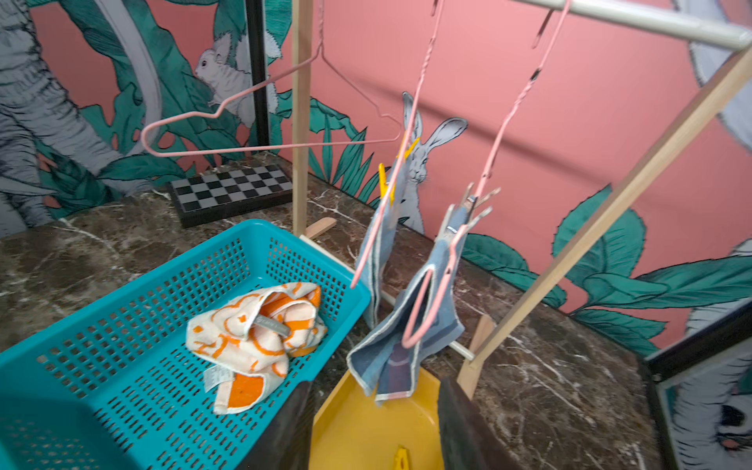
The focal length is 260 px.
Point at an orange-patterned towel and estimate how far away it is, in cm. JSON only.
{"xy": [233, 338], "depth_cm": 38.2}
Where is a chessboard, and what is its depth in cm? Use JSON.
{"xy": [212, 196], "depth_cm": 60.1}
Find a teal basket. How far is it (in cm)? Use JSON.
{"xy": [105, 402], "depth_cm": 32.7}
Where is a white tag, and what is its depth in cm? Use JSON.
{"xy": [217, 374], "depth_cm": 36.5}
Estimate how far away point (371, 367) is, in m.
0.354
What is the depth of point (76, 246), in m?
0.474
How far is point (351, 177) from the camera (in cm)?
79.7
